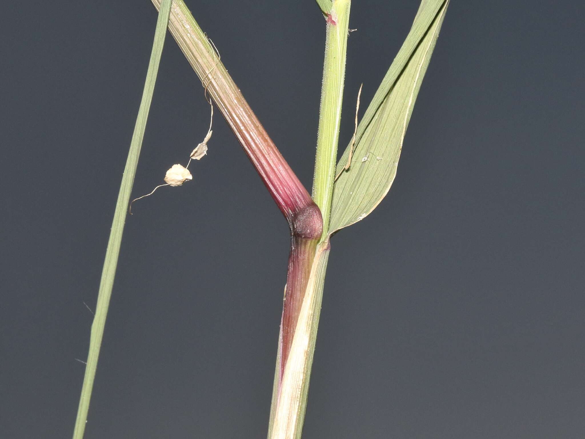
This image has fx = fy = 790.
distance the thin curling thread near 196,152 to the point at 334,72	20mm
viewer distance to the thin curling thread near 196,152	97mm
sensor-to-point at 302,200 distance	87mm
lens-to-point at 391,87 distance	98mm
